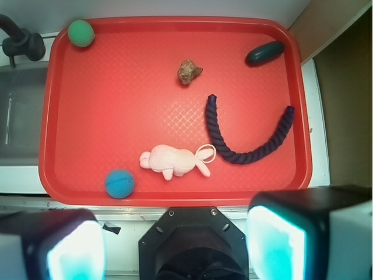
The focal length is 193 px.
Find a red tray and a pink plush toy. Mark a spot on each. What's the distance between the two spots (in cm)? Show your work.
Red tray: pixel (117, 105), depth: about 29.8 cm
Pink plush toy: pixel (172, 161), depth: about 26.3 cm
Difference in the image plane: about 12.1 cm
Depth difference = 29.8 - 26.3 = 3.5 cm
Straight-line distance = sqrt(difference in the image plane^2 + depth difference^2) = sqrt(12.1^2 + 3.5^2) = 12.6 cm
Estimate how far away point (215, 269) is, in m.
0.188
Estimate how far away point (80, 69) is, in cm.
30.2
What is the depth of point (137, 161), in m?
0.290
